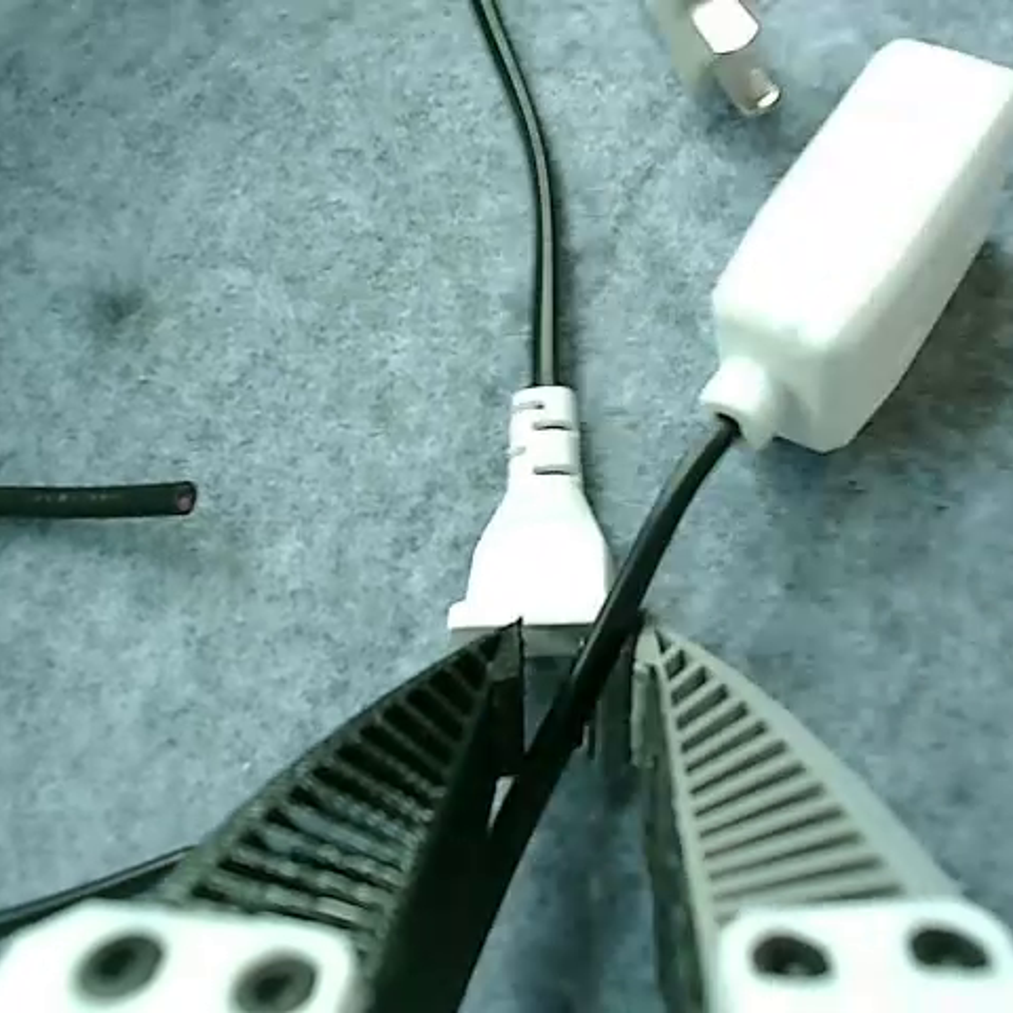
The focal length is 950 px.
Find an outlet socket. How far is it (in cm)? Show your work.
Pixel: (866, 231)
Opposite edges: (743, 437), (975, 57)
Size in the image = √((975 - 743)² + (437 - 57)²) = 445 px
Physical size ≈ 5.4 cm
Distance = focal length · physical size / size in the image = 950 · 5.4 / 445 = 11.5 cm
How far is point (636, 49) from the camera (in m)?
0.165
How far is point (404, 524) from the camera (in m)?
0.142
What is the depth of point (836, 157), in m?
0.117
